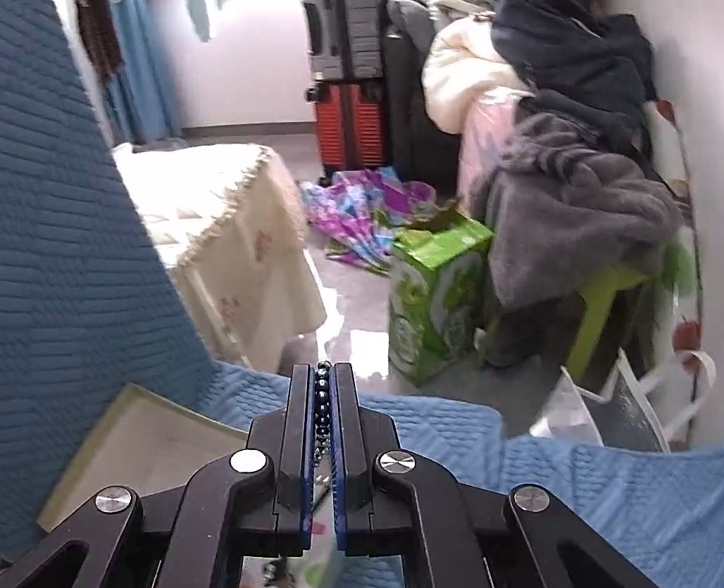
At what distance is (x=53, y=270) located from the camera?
29.1 cm

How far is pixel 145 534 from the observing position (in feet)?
0.20

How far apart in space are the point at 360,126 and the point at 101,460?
139.8 centimetres

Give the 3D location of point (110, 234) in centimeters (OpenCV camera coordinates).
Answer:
(-23.0, -5.3, 34.8)

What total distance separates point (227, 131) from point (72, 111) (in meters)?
2.17

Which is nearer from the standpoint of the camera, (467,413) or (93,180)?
(93,180)

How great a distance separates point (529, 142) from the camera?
676 millimetres

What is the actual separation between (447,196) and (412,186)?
0.13m

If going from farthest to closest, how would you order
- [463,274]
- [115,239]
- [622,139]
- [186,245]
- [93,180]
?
[463,274] > [622,139] > [186,245] > [115,239] > [93,180]

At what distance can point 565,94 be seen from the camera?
2.327 feet

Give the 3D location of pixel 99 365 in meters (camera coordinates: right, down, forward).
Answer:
(-0.240, 0.071, 0.344)

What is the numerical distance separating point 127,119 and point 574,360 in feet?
7.66

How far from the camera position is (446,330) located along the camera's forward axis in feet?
3.00

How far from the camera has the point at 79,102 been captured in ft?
0.95

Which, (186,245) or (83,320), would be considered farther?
(186,245)

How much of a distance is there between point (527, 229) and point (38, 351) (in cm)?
67.6

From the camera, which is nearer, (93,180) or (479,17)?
(93,180)

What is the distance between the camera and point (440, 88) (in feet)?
3.44

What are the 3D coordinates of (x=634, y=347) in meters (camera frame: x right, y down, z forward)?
(0.584, 0.122, 0.786)

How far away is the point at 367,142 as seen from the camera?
1518 millimetres

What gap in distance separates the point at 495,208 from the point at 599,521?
23.46 inches

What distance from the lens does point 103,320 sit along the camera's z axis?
348 millimetres

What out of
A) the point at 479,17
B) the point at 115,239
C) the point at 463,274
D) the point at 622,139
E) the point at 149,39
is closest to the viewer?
the point at 115,239
